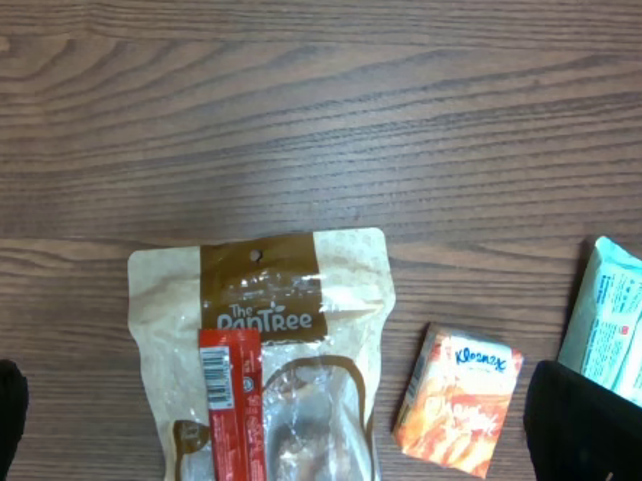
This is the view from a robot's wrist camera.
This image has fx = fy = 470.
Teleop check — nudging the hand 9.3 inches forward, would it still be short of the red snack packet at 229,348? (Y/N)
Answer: N
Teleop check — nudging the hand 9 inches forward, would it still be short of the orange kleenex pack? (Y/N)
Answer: N
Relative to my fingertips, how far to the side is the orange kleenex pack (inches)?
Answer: right 4 inches
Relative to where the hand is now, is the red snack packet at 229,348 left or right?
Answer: left
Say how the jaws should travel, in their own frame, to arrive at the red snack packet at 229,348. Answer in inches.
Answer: left 1 inch, down 4 inches, forward 5 inches
